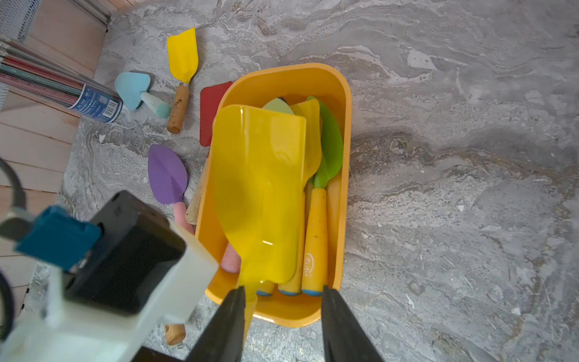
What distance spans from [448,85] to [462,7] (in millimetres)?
94

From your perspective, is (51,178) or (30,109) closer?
(30,109)

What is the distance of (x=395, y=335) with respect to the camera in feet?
0.795

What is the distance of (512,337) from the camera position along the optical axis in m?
0.212

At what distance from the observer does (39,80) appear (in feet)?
1.192

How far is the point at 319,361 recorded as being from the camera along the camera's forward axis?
10.35 inches

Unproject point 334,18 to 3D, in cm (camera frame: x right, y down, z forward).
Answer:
(6.4, -22.0, 33.1)

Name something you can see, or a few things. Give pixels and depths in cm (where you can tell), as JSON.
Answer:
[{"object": "small yellow shovel", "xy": [181, 54], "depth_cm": 41.8}, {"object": "light-blue shovel", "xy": [130, 86], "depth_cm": 46.2}, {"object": "purple shovel", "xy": [167, 174], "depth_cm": 38.6}, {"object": "red shovel", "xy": [211, 105]}, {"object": "storage box", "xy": [344, 112]}, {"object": "pencil tube", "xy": [34, 76], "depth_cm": 35.6}]

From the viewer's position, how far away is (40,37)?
49.6 cm

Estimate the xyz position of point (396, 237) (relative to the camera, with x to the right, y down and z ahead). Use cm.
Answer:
(11.3, 5.6, 25.6)

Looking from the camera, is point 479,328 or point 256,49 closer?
point 479,328

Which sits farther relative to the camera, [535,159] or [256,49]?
[256,49]

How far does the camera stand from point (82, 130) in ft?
1.706

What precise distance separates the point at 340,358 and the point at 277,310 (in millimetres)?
180

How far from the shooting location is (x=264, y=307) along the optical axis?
0.241 m

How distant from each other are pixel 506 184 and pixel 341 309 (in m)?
0.244

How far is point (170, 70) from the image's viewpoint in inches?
16.72

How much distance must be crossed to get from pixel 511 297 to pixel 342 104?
22.6cm
